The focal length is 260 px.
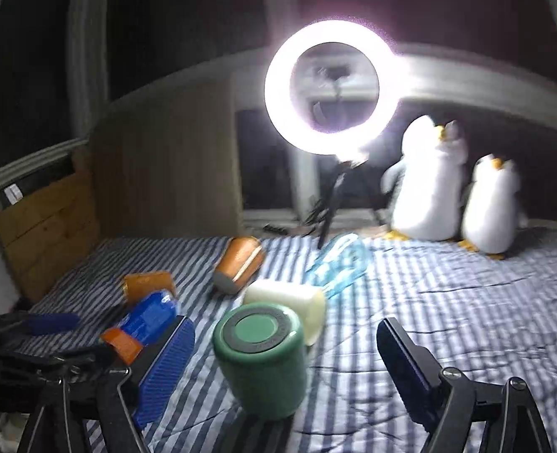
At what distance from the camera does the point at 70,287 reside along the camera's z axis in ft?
1.565

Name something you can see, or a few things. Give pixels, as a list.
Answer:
- ring light (332,88)

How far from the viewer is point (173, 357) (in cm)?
8.9

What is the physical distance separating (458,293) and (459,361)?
137mm

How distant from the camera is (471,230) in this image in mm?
423

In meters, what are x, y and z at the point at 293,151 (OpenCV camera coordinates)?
(0.034, -0.178, 0.594)

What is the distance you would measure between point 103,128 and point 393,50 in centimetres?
84.1

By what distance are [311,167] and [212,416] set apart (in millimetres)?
547

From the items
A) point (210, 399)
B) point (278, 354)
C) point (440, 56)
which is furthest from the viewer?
point (440, 56)

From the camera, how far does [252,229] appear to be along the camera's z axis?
2.191 ft

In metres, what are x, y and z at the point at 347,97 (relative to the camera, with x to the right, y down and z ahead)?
(0.150, -0.292, 0.515)

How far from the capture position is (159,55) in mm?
561

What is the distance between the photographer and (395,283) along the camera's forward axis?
383 millimetres

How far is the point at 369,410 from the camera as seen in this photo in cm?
20.0

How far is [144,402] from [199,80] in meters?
0.660

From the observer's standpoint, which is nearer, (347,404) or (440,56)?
(347,404)

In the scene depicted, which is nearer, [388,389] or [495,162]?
[388,389]

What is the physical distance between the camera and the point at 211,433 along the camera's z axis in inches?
7.64
